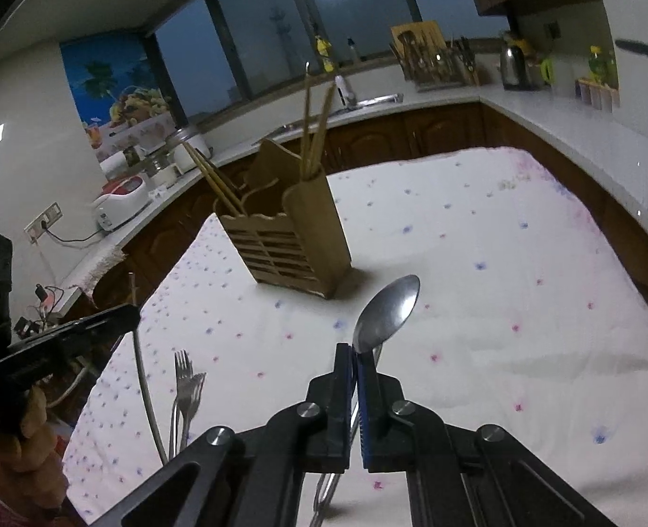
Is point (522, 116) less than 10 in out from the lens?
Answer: Nope
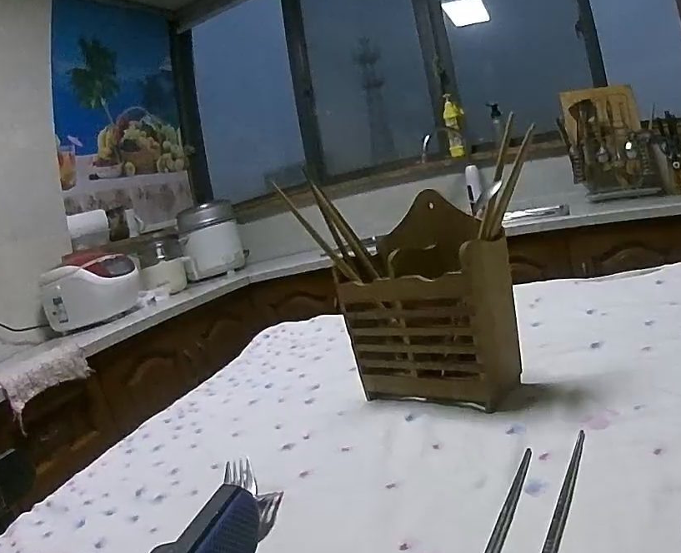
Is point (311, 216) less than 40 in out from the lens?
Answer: Nope
